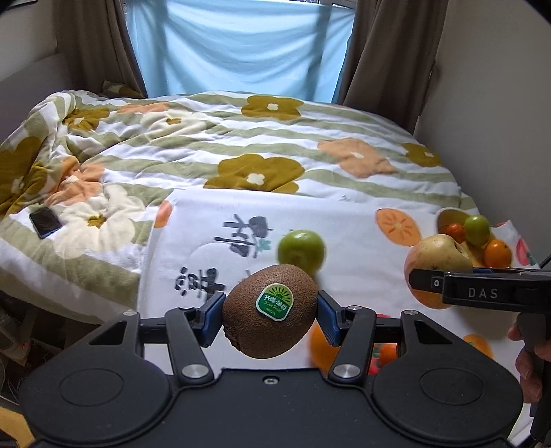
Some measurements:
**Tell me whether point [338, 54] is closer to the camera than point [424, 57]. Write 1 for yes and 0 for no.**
0

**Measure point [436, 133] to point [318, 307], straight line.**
144.4 centimetres

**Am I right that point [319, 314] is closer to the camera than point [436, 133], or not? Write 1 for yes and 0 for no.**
1

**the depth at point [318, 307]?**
12.9 centimetres

